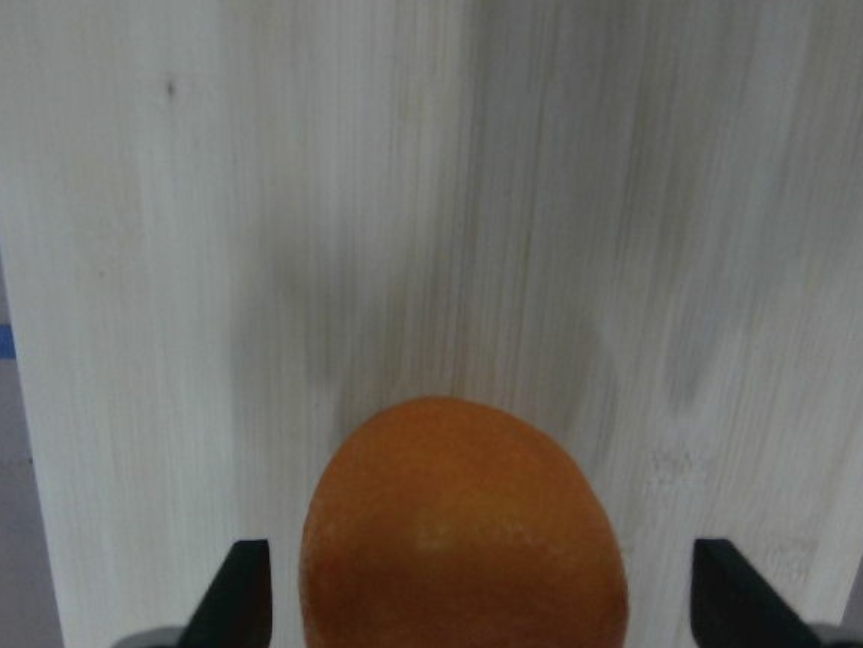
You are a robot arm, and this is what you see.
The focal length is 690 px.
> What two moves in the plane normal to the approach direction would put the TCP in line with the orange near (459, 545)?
0.5 centimeters to the left, 1.8 centimeters up
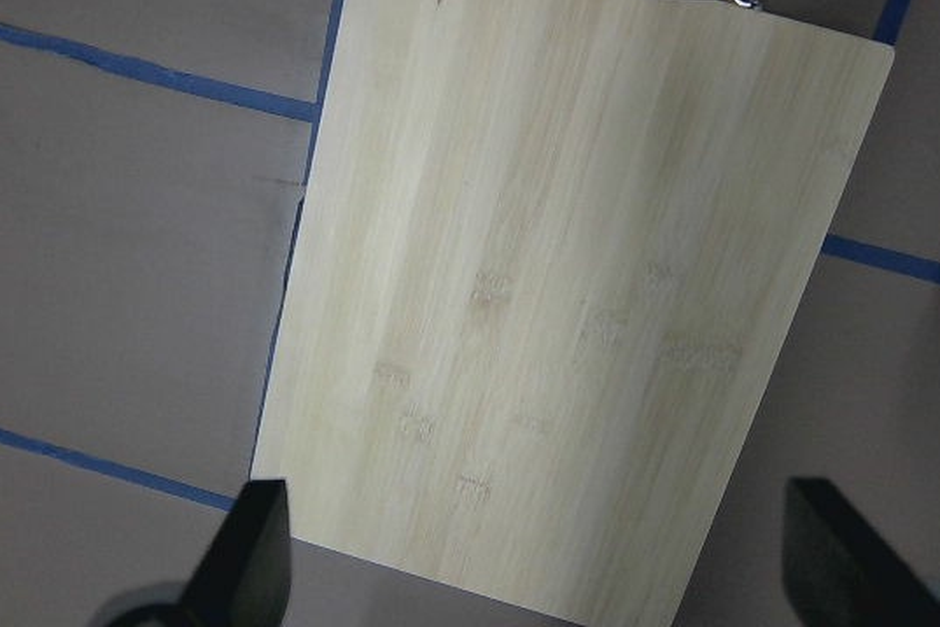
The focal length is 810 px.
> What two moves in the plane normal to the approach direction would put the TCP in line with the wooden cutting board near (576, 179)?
3.7 centimeters to the right, 4.6 centimeters up
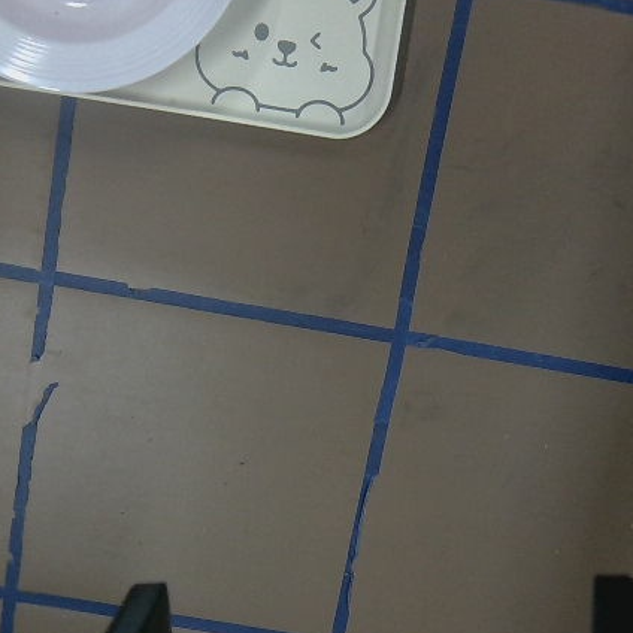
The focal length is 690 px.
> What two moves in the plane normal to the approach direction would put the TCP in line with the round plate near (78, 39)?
17.1 centimeters to the left, 22.0 centimeters up
